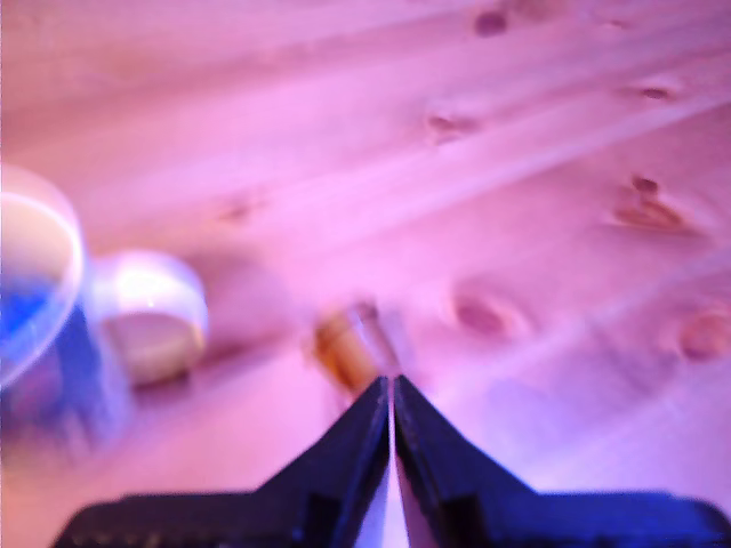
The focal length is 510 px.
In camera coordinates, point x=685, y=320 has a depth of 23 cm.
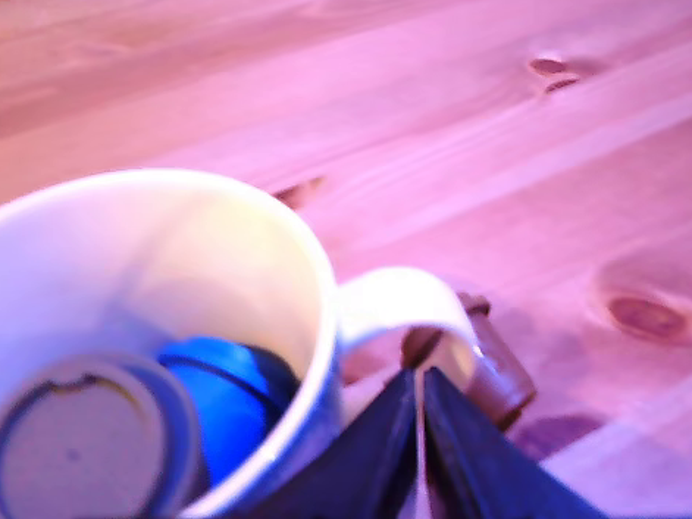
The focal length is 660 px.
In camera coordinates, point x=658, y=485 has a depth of 17 cm.
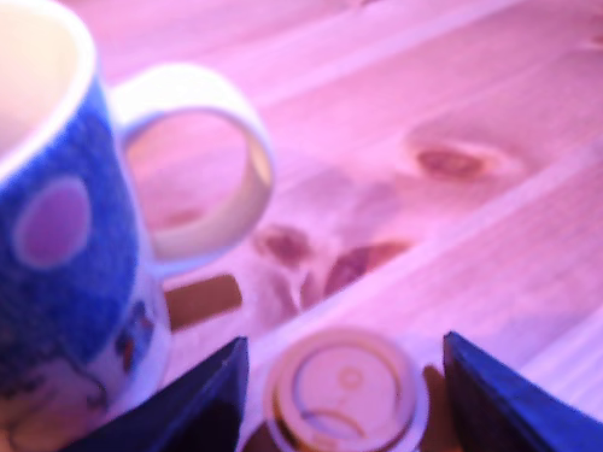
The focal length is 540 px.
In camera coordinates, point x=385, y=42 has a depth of 25 cm.
